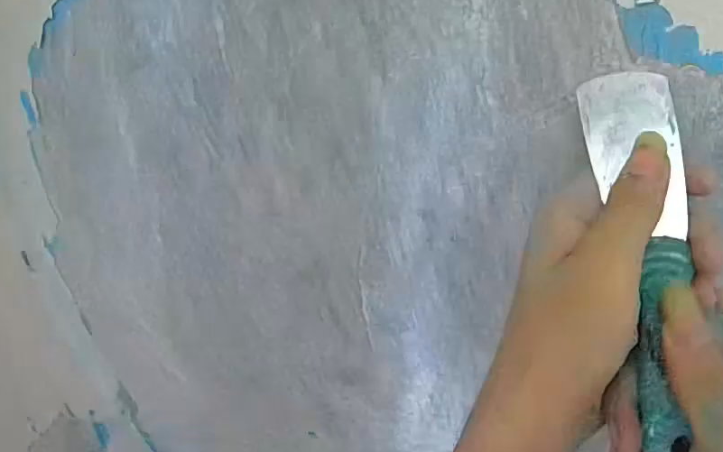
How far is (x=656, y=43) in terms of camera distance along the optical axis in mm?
204

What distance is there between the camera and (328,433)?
0.43m

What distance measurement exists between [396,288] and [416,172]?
78 millimetres

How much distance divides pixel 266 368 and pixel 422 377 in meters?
0.13

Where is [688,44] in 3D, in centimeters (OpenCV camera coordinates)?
(13.1, -8.3, 19.8)

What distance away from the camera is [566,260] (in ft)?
0.62

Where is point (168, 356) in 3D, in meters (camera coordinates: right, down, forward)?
(-0.173, 0.101, 0.451)

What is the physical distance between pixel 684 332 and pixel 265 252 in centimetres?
24.7

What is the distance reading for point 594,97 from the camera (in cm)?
21.8

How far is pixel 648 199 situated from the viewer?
19.2 cm

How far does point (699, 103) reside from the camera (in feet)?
0.68

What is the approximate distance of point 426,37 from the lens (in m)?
0.24

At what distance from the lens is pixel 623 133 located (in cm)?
21.1

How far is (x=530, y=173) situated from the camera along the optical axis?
256mm

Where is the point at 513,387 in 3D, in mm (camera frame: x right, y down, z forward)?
(55, 60, 194)
